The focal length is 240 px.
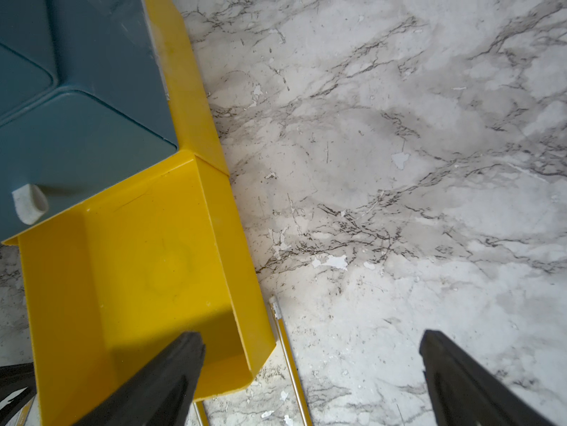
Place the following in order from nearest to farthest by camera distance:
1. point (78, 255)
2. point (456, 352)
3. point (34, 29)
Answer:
1. point (456, 352)
2. point (34, 29)
3. point (78, 255)

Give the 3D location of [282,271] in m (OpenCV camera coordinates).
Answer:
(0.001, 0.052, 0.232)

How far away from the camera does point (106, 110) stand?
13.1 centimetres

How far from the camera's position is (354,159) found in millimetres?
226

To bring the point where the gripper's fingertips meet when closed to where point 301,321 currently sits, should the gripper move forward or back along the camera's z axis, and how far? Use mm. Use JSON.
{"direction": "forward", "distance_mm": 126}

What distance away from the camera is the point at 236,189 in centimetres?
25.6

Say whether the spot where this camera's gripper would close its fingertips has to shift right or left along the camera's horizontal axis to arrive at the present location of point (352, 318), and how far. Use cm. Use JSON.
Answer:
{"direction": "right", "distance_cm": 5.3}

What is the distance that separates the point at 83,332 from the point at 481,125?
42.1 cm

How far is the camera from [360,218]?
217mm

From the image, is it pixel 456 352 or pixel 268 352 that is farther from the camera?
pixel 268 352

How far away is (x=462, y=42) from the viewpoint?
8.29 inches

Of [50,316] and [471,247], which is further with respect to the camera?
[50,316]

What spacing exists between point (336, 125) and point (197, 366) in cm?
21.4

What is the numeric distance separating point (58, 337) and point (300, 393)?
0.23 m

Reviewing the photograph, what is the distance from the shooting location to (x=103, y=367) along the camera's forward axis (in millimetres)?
261

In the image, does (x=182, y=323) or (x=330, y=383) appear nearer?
(x=330, y=383)

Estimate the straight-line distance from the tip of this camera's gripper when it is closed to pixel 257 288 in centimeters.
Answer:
13.5

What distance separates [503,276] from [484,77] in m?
0.17

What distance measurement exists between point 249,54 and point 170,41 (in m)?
0.08

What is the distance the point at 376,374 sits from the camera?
197 millimetres

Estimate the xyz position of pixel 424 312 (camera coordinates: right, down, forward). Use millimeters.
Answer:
(120, 79, 193)

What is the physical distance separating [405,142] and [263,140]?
14.1 cm

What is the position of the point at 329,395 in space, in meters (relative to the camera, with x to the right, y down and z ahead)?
(0.041, 0.148, 0.206)

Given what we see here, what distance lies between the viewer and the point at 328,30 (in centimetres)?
25.1

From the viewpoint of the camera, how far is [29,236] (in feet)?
0.80

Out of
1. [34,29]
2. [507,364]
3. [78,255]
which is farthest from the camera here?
[78,255]

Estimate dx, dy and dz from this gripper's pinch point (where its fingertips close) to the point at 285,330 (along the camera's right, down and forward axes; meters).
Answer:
(-0.006, 0.052, 0.129)
